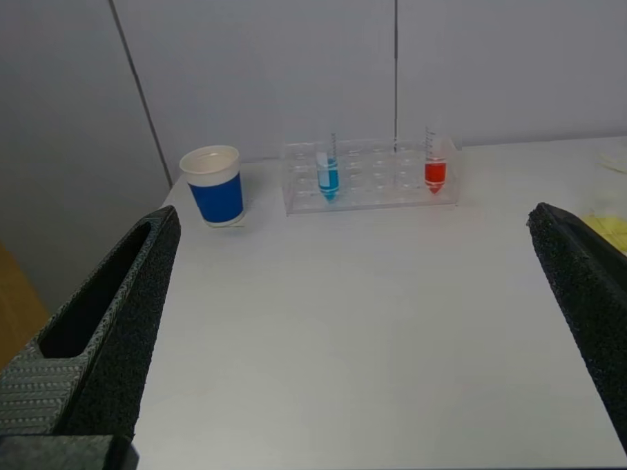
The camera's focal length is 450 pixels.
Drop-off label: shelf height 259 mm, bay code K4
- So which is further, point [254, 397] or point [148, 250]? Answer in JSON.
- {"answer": "point [254, 397]"}
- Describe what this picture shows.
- Between two dark gripper fingers, a white table holds a paper cup and a clear rack with two tubes of coloured liquid, with something yellow at the right edge.
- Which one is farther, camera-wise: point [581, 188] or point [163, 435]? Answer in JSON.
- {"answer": "point [581, 188]"}
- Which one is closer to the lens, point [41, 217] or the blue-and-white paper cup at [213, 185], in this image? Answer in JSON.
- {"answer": "blue-and-white paper cup at [213, 185]"}
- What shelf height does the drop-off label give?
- 259 mm
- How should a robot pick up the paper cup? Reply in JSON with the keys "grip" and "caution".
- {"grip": "close the fingers gently around its sides", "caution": "don't squeeze hard, as it could crumple, and keep it upright in case it holds something"}
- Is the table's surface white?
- Yes, it's white.
